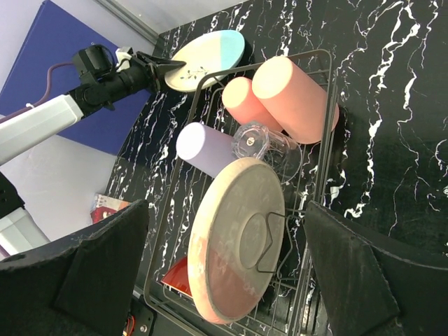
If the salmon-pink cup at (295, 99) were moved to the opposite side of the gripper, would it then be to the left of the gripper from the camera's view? Yes
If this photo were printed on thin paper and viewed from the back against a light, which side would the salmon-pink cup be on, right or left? Left
